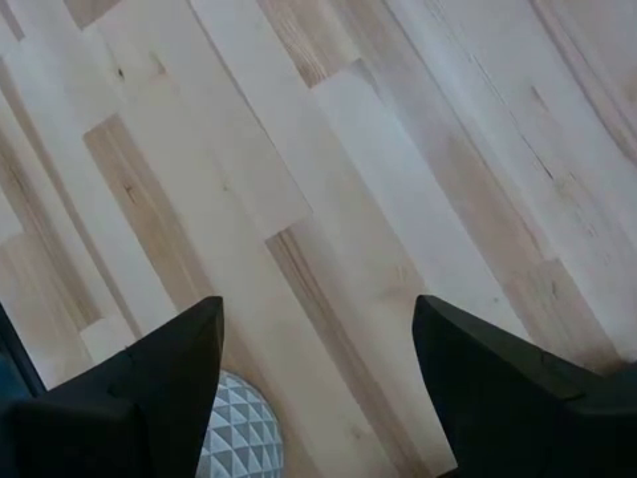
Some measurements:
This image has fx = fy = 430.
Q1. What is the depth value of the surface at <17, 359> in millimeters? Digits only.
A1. 350

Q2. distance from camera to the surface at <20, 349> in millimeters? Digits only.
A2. 350

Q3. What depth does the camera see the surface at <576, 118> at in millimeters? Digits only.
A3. 308

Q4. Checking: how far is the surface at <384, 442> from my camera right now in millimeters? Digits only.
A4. 324

